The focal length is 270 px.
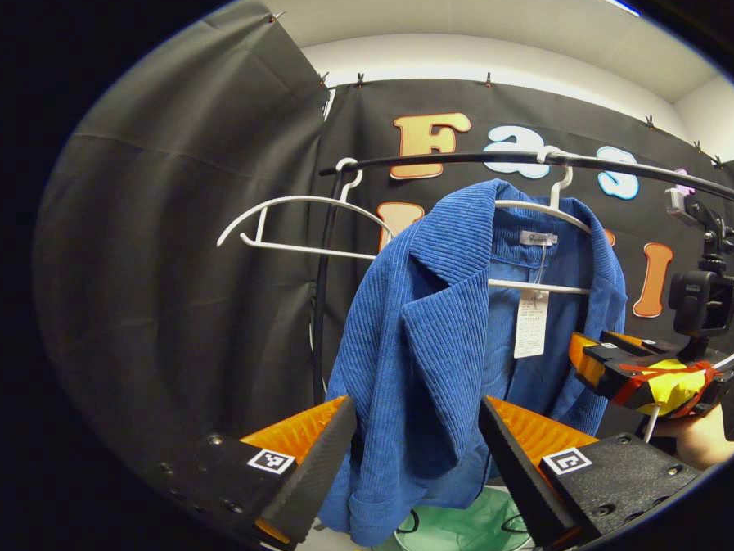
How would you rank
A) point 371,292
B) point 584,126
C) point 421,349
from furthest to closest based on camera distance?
1. point 584,126
2. point 371,292
3. point 421,349

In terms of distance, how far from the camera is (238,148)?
2.017 ft

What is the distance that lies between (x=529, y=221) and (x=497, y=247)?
54mm

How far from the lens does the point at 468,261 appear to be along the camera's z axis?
18.1 centimetres

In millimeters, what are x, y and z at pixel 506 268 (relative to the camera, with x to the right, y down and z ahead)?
(148, -9, 250)

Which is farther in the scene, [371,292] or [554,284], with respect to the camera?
[554,284]

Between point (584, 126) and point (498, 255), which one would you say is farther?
point (584, 126)

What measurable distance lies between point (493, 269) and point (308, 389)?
973 millimetres

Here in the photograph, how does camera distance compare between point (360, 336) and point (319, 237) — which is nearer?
point (360, 336)

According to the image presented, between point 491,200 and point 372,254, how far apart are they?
28.27 inches

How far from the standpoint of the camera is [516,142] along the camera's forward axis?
2.165ft

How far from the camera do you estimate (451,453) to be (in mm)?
199

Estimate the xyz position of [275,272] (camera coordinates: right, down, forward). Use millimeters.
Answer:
(-318, -12, 864)

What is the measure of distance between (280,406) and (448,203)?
3.249 feet

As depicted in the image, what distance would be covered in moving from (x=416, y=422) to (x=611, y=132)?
118.6cm

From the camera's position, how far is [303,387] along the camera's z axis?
948 millimetres

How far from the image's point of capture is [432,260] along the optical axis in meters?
0.191

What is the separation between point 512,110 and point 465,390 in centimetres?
101.5

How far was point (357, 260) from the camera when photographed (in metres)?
0.920

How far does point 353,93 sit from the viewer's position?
0.870 metres

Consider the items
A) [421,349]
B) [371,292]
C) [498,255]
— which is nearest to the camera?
[421,349]

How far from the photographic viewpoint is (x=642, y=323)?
51.1 cm

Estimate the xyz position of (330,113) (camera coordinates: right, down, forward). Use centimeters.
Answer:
(-19.5, -77.0, 90.9)
